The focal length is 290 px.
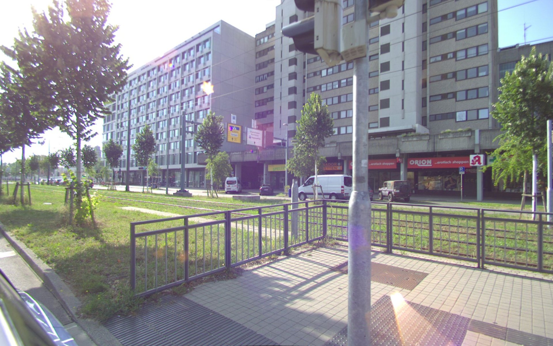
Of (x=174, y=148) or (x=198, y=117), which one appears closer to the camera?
(x=198, y=117)

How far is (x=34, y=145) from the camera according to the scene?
15342 mm

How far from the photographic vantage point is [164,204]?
693 inches

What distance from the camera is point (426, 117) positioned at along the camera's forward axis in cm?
4193

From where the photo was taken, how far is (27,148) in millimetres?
15091

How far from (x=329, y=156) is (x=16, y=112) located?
101ft

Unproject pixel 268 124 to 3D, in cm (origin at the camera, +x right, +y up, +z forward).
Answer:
(-90, 1018, 6303)

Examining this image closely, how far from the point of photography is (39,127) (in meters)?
15.2

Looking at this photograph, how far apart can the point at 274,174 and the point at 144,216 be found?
139 ft

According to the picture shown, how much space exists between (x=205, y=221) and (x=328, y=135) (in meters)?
10.7

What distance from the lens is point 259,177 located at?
56.0 metres

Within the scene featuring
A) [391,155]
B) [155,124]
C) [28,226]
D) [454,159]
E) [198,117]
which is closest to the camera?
[28,226]

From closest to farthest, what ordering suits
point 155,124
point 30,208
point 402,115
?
point 30,208, point 402,115, point 155,124

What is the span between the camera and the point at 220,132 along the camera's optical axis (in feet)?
92.9

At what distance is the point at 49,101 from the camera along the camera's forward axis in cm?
794

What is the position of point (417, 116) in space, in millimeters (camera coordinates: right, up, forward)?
(20675, 7626, 40952)

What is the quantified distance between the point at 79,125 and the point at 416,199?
31063mm

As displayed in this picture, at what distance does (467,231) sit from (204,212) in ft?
34.5

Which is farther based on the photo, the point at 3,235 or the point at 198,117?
the point at 198,117

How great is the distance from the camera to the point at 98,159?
4471cm

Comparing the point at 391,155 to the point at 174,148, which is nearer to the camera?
the point at 391,155

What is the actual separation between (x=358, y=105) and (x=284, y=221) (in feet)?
29.5

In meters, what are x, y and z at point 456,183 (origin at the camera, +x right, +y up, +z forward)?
(22.33, -1.39, 34.75)
